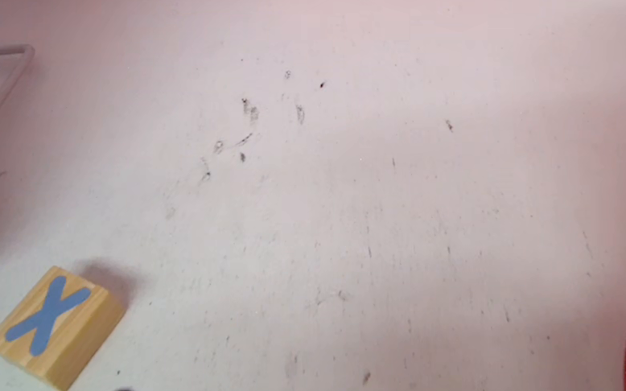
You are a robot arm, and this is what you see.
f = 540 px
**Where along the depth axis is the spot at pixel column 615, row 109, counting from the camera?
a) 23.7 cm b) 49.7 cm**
a

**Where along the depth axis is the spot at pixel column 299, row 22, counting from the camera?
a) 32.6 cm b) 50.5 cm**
a

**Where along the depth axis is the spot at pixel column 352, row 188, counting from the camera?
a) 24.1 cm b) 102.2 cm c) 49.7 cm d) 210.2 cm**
a

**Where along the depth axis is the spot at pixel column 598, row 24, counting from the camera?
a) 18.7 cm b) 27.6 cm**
b

